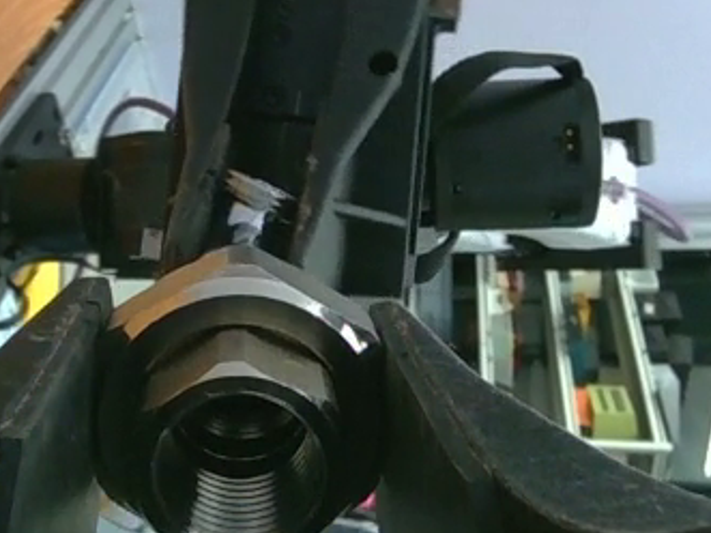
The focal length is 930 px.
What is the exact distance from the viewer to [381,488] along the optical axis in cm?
12.7

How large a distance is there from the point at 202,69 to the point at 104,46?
1.838 feet

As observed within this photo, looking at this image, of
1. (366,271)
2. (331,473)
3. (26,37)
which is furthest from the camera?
(26,37)

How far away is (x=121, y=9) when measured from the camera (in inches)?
30.91

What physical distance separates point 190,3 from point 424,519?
7.04 inches

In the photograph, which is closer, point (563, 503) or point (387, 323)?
point (563, 503)

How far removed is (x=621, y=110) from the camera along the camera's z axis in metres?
0.85

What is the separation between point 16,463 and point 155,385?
0.04 m

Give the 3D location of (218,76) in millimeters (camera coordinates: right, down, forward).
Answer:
(-35, -48, 231)

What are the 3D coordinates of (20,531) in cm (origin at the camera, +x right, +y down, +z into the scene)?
(-3.1, 2.4, 8.4)

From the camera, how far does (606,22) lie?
796mm

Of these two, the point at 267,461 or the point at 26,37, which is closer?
the point at 267,461

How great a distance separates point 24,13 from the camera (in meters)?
0.61

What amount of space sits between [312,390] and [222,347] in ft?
0.04

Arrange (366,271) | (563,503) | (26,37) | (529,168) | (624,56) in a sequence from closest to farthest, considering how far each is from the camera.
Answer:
(563,503)
(366,271)
(529,168)
(26,37)
(624,56)

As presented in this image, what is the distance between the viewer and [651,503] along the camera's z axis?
0.07 m

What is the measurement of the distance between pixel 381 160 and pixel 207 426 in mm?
143

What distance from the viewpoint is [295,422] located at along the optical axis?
4.84 inches

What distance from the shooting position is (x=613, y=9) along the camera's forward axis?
78.8 centimetres

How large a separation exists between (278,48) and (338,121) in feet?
0.14

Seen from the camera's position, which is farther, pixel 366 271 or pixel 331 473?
pixel 366 271

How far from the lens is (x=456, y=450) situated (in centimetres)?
8.7

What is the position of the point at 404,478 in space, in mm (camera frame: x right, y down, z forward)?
(5, 24, 110)
